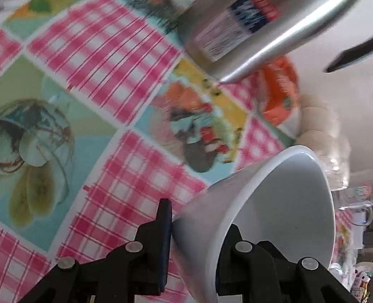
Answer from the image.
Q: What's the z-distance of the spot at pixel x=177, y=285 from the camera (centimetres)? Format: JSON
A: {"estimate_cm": 17.2}
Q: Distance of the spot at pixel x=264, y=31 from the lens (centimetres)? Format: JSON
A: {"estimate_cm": 18.2}
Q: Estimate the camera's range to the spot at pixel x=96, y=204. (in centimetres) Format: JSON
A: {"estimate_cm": 15.3}
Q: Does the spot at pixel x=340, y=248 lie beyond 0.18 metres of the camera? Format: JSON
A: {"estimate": true}
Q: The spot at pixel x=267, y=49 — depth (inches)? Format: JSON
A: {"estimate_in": 8.1}
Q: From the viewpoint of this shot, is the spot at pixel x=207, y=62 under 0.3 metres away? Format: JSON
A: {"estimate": true}
